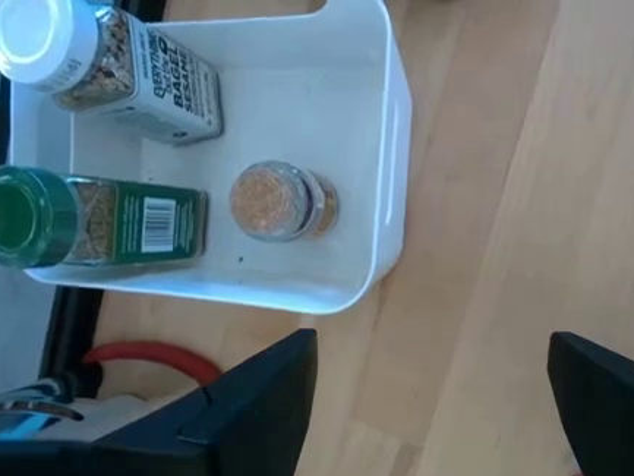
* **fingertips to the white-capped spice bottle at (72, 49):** 0.20 m
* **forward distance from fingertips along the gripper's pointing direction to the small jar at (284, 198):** 0.12 m
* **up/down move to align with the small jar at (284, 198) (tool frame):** 0.01 m up
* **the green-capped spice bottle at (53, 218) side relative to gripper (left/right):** left
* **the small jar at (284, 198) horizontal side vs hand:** left
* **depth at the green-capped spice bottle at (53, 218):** 0.20 m
